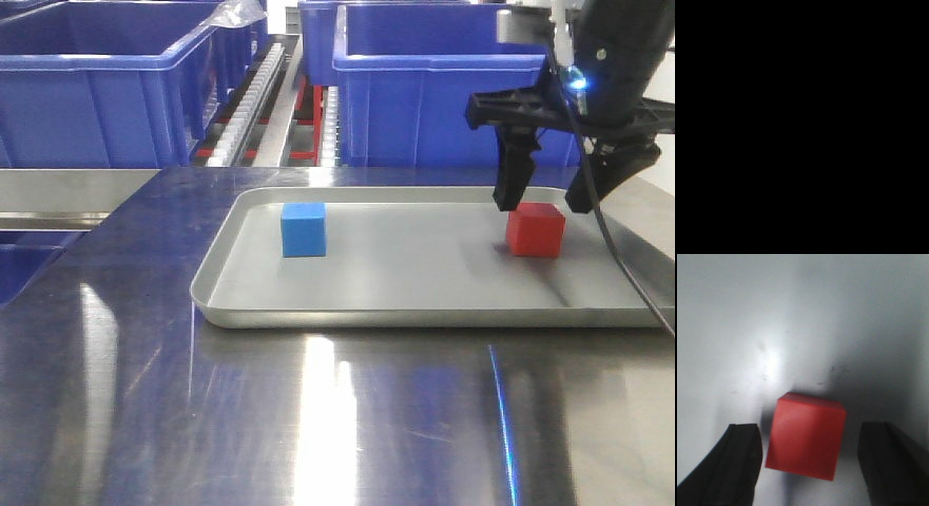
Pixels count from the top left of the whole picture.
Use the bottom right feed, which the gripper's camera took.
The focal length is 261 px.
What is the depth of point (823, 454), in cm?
12.2
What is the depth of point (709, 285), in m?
0.163
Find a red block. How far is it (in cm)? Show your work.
Location: (806, 435)
Opposite edges: (771, 428), (840, 442)
Apparent span = sqrt((840 - 771)^2 + (442 - 428)^2) = 70 px
True span: about 3.4 cm
Distance = focal length * true span / apparent span = 261 * 3.4 / 70 = 12.7 cm
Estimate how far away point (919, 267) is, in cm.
15.5
